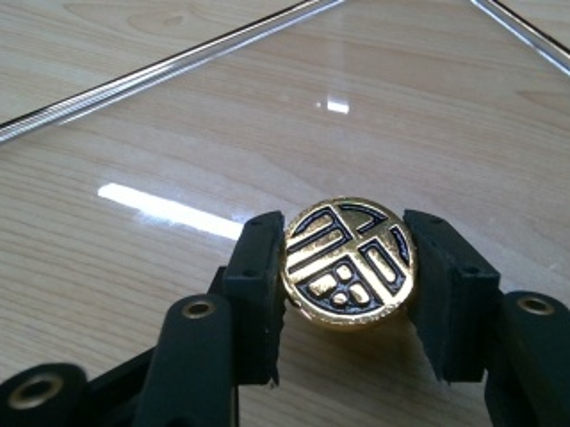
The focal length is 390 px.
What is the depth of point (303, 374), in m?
0.109
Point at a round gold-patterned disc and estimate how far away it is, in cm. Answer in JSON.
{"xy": [348, 271], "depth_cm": 8.0}
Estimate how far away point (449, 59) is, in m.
0.161
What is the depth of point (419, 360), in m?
0.109
